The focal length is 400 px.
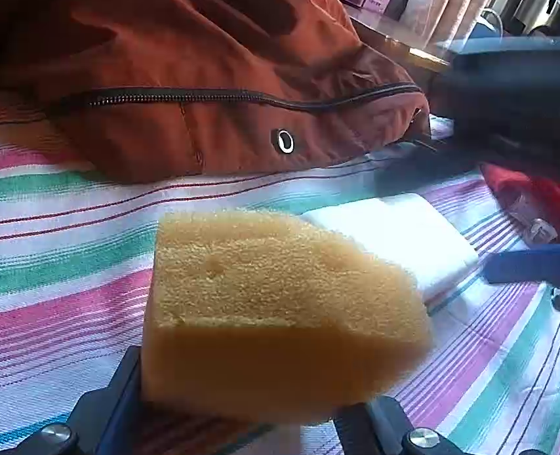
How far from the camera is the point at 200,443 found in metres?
0.101

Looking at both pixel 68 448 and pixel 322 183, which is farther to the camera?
pixel 322 183

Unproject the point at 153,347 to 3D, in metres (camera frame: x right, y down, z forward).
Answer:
(-0.025, 0.024, 0.076)

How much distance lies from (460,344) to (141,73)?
0.199m

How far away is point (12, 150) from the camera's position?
153 mm

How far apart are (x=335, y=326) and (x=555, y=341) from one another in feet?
0.763

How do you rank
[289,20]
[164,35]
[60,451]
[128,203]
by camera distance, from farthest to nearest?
[289,20] → [164,35] → [128,203] → [60,451]

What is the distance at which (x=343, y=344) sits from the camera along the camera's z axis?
7.9cm

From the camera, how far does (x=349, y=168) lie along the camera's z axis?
259mm

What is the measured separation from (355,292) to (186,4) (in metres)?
0.178

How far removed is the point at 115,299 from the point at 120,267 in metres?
0.014

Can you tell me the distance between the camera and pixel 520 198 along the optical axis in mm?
326

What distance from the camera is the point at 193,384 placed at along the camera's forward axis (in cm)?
8.3

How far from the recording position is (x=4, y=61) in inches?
6.60

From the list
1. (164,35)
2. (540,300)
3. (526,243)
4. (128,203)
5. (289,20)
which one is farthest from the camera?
(526,243)

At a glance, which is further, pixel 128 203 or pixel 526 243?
pixel 526 243

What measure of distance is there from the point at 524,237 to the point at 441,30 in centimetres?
119.6

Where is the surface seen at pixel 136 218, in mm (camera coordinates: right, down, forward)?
(-58, -4, 155)

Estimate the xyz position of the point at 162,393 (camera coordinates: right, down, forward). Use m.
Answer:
(-0.027, 0.039, 0.087)

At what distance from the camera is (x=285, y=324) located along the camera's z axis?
0.253ft

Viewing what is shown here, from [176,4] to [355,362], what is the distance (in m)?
0.190

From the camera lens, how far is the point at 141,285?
13.3 cm

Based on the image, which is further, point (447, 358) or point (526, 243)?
point (526, 243)
